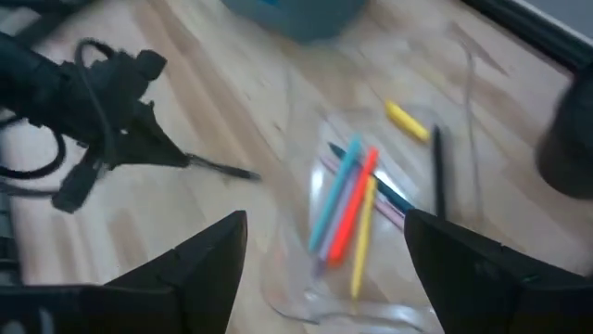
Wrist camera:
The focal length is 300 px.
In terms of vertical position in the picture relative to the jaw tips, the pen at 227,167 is further up.
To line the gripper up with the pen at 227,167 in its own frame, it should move 10 cm left and 8 cm down.
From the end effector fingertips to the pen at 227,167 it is 31 cm.
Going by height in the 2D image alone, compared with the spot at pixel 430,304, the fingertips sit higher.
